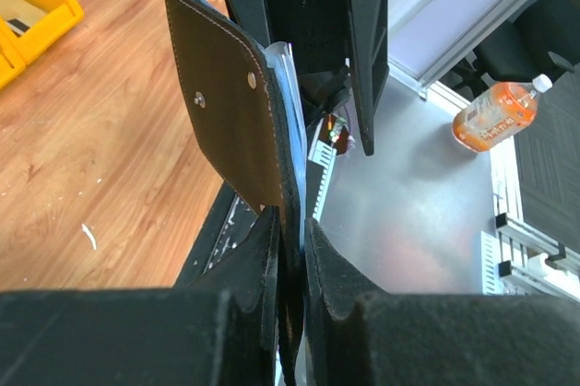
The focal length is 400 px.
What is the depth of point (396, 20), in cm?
52.9
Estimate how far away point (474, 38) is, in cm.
80.4
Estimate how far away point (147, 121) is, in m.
0.553
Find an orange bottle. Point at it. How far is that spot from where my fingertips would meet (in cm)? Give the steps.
Where the fingertips would meet: at (294, 222), depth: about 14.9 cm
Orange bottle: at (500, 113), depth: about 79.2 cm
Ahead = object depth - fingertip depth = 79.2 - 14.9 = 64.3 cm
Right of the fingertips: about 40.8 cm
Down from the fingertips: about -13.6 cm
Total distance = sqrt(ahead^2 + right^2 + down^2) = sqrt(64.3^2 + 40.8^2 + (-13.6)^2) = 77.4 cm
